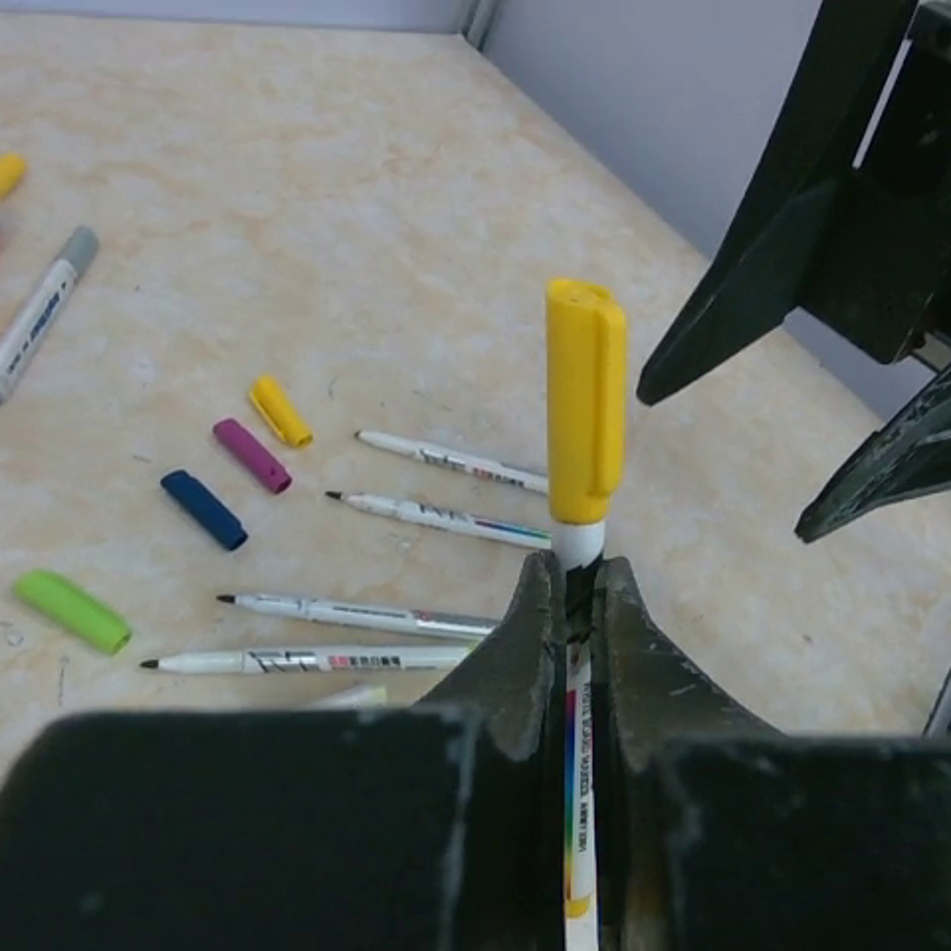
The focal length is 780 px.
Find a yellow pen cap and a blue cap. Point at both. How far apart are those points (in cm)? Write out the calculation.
Yellow pen cap: pixel (4, 173), depth ≈ 38.7 cm
Blue cap: pixel (181, 484), depth ≈ 32.8 cm
Difference in the image plane ≈ 19.8 cm
Depth difference = 38.7 - 32.8 = 5.9 cm
Total distance = √(difference in the image plane² + depth difference²) = √(19.8² + 5.9²) = 20.7 cm
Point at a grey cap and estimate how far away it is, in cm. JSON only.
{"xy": [80, 248], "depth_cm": 38.1}
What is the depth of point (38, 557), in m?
0.293
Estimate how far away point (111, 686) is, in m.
0.277
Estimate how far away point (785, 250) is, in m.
0.227
